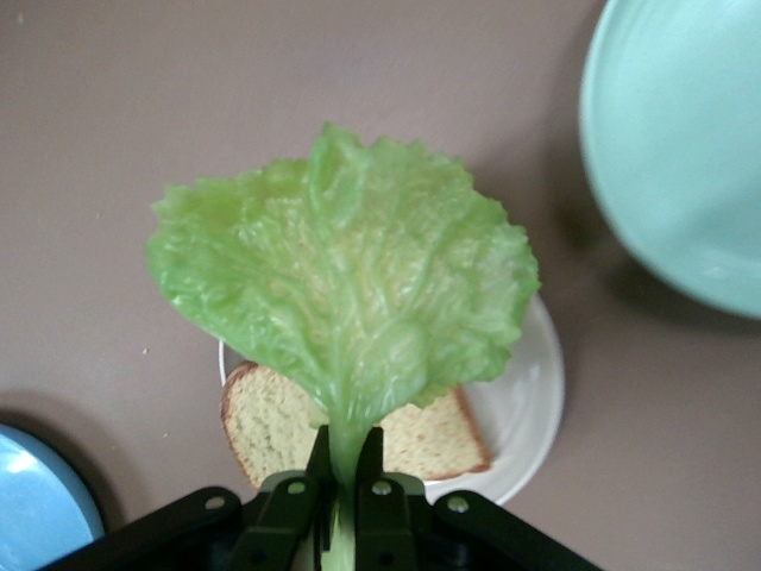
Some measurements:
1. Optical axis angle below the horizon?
70°
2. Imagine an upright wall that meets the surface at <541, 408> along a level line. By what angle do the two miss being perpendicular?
40°
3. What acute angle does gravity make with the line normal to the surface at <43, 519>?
1°
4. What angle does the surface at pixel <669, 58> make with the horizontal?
8°
